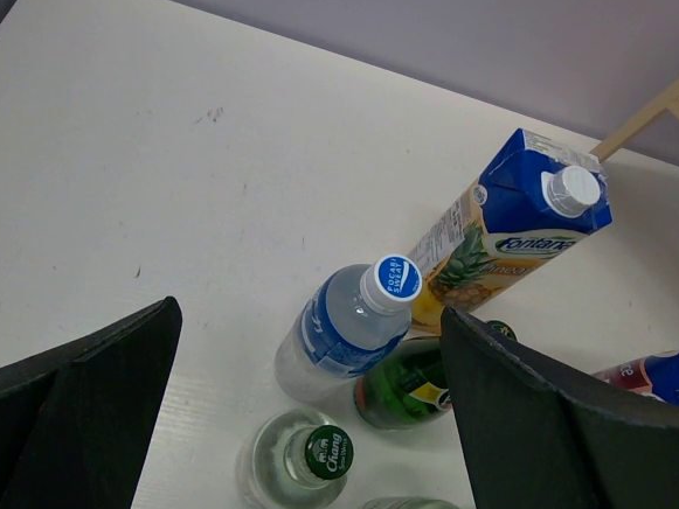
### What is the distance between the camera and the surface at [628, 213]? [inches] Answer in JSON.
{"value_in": 27.1}

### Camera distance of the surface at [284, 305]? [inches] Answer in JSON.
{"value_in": 17.7}

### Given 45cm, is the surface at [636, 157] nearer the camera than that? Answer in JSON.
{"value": false}

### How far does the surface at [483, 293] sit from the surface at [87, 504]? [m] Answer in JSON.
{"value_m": 0.345}

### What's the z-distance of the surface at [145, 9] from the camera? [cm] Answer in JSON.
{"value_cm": 57.4}

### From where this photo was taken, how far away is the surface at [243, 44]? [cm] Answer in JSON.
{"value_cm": 60.0}

